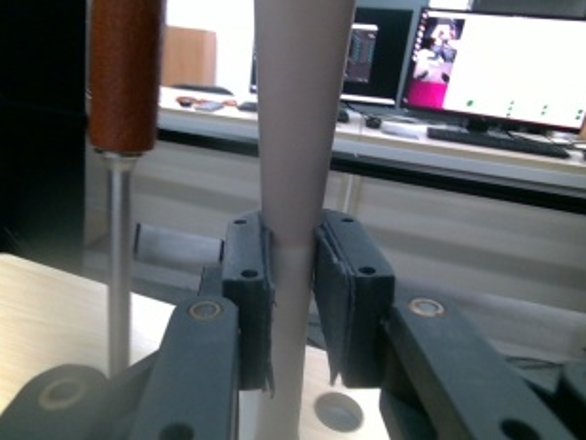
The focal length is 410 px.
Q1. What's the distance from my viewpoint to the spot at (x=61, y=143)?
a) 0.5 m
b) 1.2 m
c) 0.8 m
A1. b)

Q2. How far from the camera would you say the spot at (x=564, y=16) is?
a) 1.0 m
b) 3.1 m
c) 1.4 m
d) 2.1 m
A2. c)

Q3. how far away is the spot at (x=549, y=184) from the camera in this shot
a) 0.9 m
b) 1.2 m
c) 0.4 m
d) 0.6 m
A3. b)

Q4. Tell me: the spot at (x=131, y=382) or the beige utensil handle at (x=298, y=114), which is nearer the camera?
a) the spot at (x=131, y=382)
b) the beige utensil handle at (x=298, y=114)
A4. a)

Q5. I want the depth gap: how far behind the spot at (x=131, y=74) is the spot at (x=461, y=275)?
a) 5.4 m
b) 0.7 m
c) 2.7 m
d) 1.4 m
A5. d)

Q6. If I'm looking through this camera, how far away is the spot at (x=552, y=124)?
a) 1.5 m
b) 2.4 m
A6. a)

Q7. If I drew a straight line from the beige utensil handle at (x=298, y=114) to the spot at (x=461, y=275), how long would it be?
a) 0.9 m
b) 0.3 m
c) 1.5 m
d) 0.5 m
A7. c)

